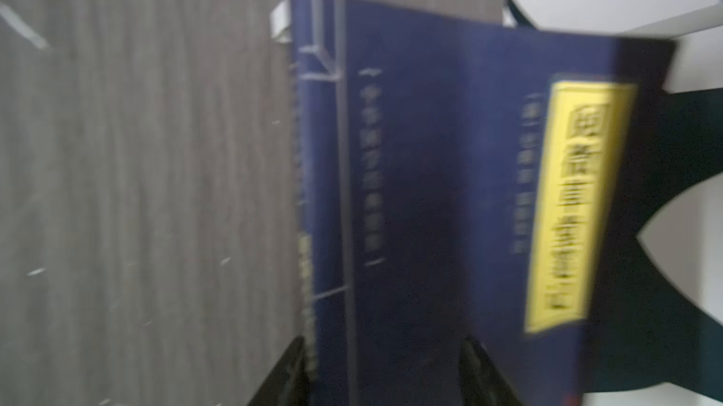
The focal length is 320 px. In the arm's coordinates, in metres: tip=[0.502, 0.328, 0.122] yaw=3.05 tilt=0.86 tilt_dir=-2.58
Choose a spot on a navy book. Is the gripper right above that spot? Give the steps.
Navy book: pixel (472, 131)
Spot straight below the gripper: (258, 277)
Offset right in the picture ≈ 0.016 m
Offset up in the picture ≈ 0.062 m
Picture right, in the arm's axes = (cos(yaw), sin(yaw)) = (cos(3.05), sin(3.05)) = (-0.996, 0.091)
Picture up, in the arm's axes = (-sin(yaw), cos(yaw)) = (-0.091, -0.996)
Move = offset right × picture right + offset up × picture up = 0.016 × (-0.996, 0.091) + 0.062 × (-0.091, -0.996) = (-0.022, -0.060) m
Target = tip + move = (0.502, 0.328) + (-0.022, -0.060) = (0.480, 0.268) m
Distance to move = √((-0.022)² + (-0.060)²) = 0.064 m
Lined up (within 0.02 m)? 0.064 ≥ 0.02, so no
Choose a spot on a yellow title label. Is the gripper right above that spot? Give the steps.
Yellow title label: pixel (589, 112)
Spot straight below the gripper: (258, 277)
Offset right in the picture ≈ 0.058 m
Offset up in the picture ≈ 0.070 m
Picture right, in the arm's axes = (cos(yaw), sin(yaw)) = (cos(3.05), sin(3.05)) = (-0.996, 0.091)
Picture up, in the arm's axes = (-sin(yaw), cos(yaw)) = (-0.091, -0.996)
Move = offset right × picture right + offset up × picture up = 0.058 × (-0.996, 0.091) + 0.070 × (-0.091, -0.996) = (-0.064, -0.064) m
Target = tip + move = (0.502, 0.328) + (-0.064, -0.064) = (0.438, 0.264) m
Distance to move = √((-0.064)² + (-0.064)²) = 0.091 m
Lined up (within 0.02 m)? 0.091 ≥ 0.02, so no
